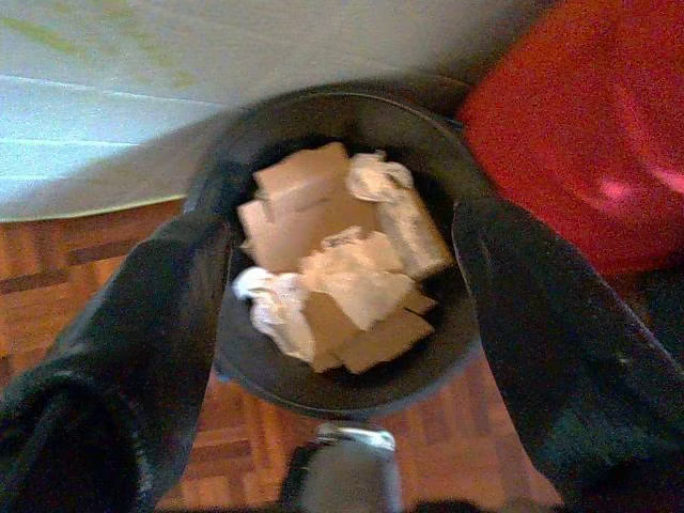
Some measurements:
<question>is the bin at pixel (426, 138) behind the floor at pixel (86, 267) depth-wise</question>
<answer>no</answer>
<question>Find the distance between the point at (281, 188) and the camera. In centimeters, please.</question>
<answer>roughly 45.4 cm</answer>
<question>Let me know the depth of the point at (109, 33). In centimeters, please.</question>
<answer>roughly 24.3 cm</answer>
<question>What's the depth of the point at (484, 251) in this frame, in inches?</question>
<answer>roughly 3.2 in</answer>
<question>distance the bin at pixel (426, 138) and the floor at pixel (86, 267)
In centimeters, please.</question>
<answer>roughly 57.4 cm</answer>
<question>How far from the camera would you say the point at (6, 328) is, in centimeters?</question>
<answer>roughly 69.9 cm</answer>
